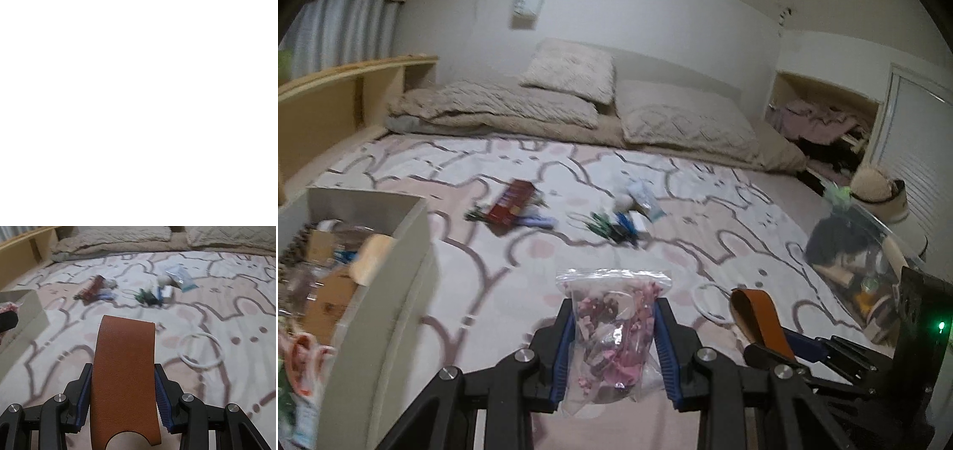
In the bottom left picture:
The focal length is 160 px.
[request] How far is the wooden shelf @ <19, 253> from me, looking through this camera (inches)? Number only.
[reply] 33.6
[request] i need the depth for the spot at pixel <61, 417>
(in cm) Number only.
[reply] 6.7
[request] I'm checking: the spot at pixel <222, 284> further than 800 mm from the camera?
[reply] No.
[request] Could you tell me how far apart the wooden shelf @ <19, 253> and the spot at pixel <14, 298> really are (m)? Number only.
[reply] 0.891
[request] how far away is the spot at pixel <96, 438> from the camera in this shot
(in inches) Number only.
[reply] 3.3
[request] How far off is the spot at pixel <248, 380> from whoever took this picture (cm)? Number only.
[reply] 19.4
